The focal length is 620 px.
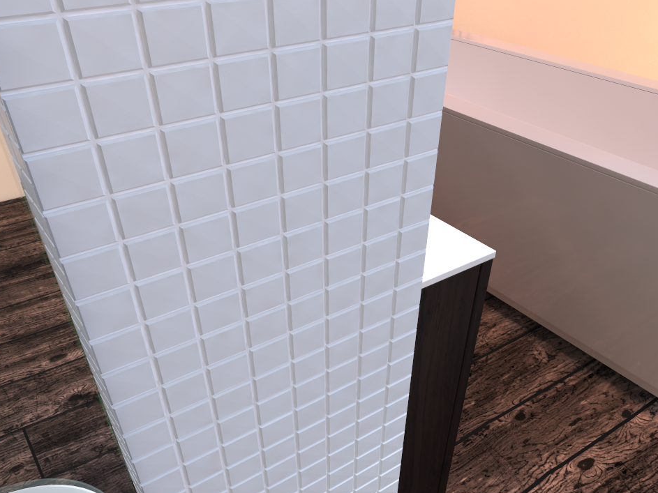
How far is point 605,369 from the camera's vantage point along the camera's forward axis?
1882mm

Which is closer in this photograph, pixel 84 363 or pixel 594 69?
pixel 84 363

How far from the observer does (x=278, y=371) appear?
0.29 metres

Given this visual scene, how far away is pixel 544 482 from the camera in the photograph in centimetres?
154

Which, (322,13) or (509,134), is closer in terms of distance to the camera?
(322,13)

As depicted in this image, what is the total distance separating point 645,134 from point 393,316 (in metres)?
2.16

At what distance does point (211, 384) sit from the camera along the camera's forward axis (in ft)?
0.89

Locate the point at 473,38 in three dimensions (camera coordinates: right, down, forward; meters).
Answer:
(0.63, -0.90, 2.71)

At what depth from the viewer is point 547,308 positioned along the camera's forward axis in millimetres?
1899

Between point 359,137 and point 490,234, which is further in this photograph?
point 490,234

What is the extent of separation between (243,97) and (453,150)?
5.98 feet

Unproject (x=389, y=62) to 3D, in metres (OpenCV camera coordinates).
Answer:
(0.02, -0.07, 0.24)

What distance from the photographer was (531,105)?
8.22 ft

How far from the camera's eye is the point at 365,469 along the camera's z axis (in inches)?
15.7

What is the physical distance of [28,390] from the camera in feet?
0.65

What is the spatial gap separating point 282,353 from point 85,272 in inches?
4.3

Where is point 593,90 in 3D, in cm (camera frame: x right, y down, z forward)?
(96, -57, 227)

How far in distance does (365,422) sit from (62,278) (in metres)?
0.23

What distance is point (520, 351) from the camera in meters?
1.95

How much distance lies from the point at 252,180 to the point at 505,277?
6.16ft

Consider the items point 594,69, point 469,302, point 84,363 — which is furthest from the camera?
point 594,69

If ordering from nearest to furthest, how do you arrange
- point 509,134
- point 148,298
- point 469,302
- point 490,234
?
point 148,298 < point 469,302 < point 509,134 < point 490,234

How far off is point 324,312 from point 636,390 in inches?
71.2
